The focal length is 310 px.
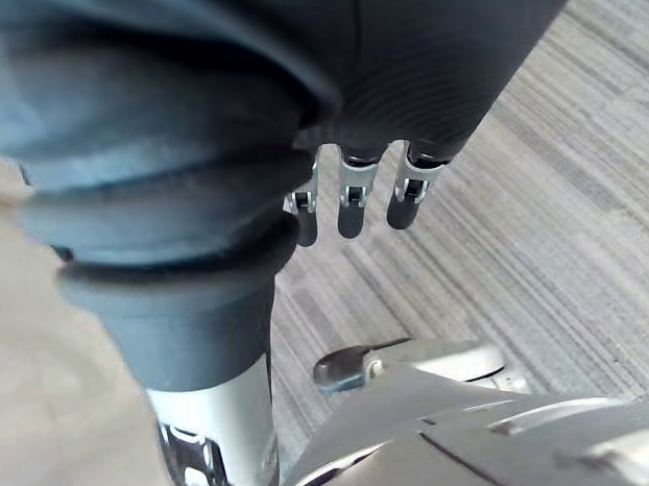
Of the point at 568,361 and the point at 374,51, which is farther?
the point at 568,361

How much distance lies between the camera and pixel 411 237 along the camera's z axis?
564mm

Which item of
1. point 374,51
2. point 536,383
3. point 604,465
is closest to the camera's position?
point 374,51

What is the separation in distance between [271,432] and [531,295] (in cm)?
55.5

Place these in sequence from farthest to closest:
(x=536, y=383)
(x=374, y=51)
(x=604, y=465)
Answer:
(x=536, y=383), (x=604, y=465), (x=374, y=51)

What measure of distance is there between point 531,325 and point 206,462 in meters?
0.569

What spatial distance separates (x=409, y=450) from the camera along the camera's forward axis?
0.359 feet

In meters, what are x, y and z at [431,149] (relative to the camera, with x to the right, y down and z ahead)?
(0.039, -0.033, 0.117)

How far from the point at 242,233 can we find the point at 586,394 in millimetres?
628

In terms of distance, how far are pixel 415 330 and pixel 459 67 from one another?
510 mm

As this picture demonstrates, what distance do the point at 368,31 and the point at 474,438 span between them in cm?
12.6

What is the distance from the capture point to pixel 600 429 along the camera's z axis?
0.355 feet

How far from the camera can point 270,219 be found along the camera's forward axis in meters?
0.062

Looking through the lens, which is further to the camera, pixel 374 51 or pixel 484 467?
pixel 484 467

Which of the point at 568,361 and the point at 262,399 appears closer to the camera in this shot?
the point at 262,399

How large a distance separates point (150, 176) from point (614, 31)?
855 millimetres

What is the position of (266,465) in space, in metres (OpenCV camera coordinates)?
(-0.015, 0.058, 0.080)

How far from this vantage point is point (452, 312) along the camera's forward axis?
1.729ft

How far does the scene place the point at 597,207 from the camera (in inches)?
20.82

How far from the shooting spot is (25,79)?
0.128ft

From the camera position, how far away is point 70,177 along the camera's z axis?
4.6 centimetres

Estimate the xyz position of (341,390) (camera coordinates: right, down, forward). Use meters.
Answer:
(0.029, 0.250, 0.526)

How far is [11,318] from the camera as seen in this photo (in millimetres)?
355
